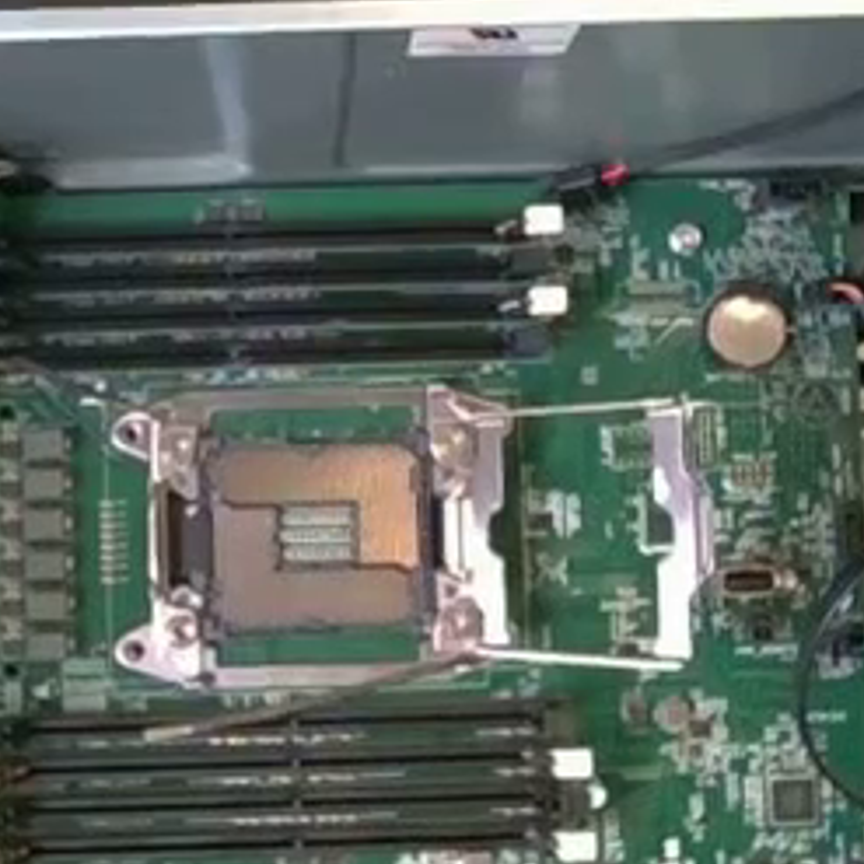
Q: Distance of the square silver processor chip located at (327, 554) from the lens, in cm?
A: 35.7 cm
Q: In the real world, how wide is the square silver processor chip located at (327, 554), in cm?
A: 8.6 cm
